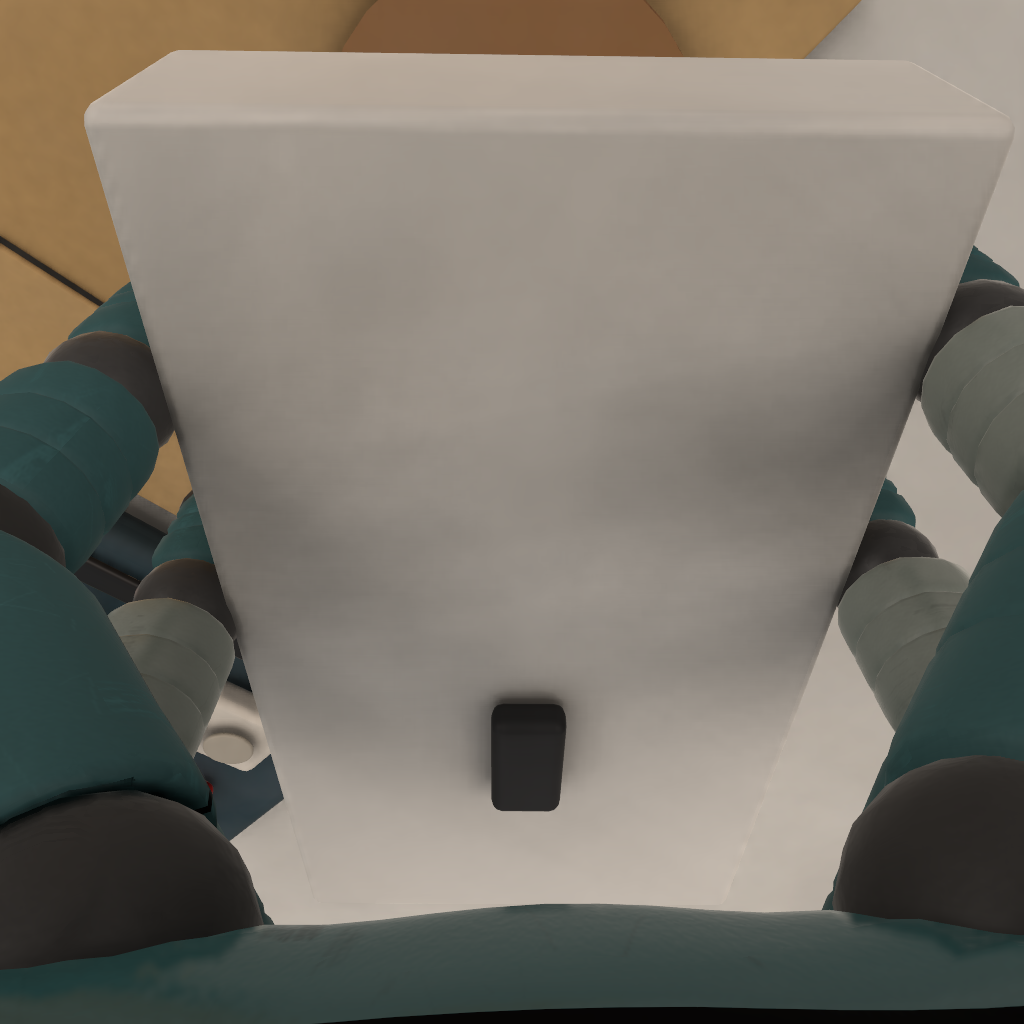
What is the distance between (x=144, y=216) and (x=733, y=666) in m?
0.10

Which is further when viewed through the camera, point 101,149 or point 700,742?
point 700,742

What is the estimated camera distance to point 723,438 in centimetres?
10.0

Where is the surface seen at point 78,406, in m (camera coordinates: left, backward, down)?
(0.046, -0.086, -0.011)

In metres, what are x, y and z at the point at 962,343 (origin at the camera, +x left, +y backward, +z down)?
(-0.048, -0.087, -0.018)

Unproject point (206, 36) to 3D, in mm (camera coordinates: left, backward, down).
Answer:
(76, -205, -119)

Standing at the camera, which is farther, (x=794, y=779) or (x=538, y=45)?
(x=794, y=779)

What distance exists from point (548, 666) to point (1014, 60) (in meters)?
0.21

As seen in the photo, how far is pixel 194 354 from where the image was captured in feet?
0.30

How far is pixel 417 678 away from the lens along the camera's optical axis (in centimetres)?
12.9

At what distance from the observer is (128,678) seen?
0.197 ft

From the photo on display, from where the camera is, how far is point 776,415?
9.8 cm

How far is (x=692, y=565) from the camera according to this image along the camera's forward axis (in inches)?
4.48

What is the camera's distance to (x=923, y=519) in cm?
31.3

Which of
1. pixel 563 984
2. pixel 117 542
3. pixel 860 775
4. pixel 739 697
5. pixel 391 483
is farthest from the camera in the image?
pixel 860 775

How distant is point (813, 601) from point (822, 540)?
12mm

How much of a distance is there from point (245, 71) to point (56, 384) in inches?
1.54

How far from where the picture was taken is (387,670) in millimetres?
128

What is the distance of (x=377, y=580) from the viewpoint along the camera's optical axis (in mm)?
116

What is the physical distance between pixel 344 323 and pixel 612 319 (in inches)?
1.16

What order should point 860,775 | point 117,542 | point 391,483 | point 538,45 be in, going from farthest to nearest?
point 860,775
point 117,542
point 538,45
point 391,483

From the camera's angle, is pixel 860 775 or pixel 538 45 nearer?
pixel 538 45

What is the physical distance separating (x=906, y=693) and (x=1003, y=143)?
0.06 meters
